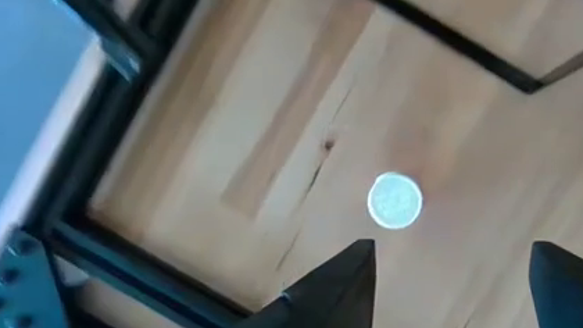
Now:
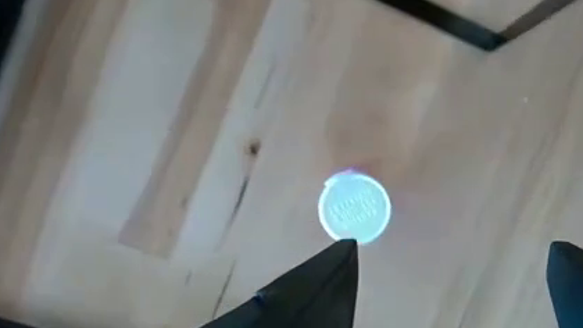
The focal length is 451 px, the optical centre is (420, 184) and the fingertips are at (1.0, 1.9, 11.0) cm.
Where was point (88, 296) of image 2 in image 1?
[192, 237]
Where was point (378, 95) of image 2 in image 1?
[431, 116]
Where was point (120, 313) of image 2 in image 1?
[211, 254]
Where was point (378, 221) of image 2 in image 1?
[410, 213]
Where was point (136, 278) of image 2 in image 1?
[228, 229]
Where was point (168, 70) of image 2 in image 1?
[277, 76]
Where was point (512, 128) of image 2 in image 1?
[539, 159]
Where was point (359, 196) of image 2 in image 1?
[399, 192]
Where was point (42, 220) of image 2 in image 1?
[171, 176]
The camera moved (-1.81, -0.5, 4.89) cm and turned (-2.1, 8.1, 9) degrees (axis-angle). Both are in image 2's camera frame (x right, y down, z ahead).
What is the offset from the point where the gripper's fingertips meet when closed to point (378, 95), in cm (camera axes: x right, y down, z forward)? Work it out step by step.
Match in image 1: (431, 116)
Lens distortion: small
Corrected for the turn = (431, 116) rotated by (2.1, -8.1, -9) degrees = (355, 103)
Shift in x = 355 - 378 = -23 px
Pixels from centre = 355 - 420 = -65 px
Depth = (focal length × move right - pixels from centre × move ahead) / shift = (451 × (-1.81) - (-65) × 4.89) / (-23) = (-816.31 - (-317.85)) / (-23) = -498.46 / (-23) = 21.7 cm
Right of the camera = (x - centre x) × depth / focal length = (378 - 420) × 21.7 / 451 = -2.0 cm
Down from the camera = (y - centre y) × depth / focal length = (95 - 184) × 21.7 / 451 = -4.3 cm
Offset = (right, down, depth) - fingertips = (-2.0, -4.3, 21.7) - (1.0, 1.9, 11.0) = (-3.0, -6.2, 10.7) cm
Between the fingers? no
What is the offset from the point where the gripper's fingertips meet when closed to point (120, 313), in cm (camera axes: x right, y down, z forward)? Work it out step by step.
Match in image 1: (211, 254)
Lens distortion: small
Corrected for the turn = (211, 254) rotated by (2.1, -8.1, -9) degrees = (143, 281)
Shift in y = 281 - 313 = -32 px
Pixels from centre = 281 - 184 = 97 px
Depth = (focal length × move down - pixels from centre × move ahead) / shift = (451 × (-0.5) - 97 × 4.89) / (-32) = (-225.5 - 474.33) / (-32) = -699.83 / (-32) = 21.9 cm
Right of the camera ≈ -14.8 cm
Down from the camera ≈ 6.4 cm
Offset = (right, down, depth) - fingertips = (-14.8, 6.4, 21.9) - (1.0, 1.9, 11.0) = (-15.8, 4.5, 10.9) cm
Between the fingers? no
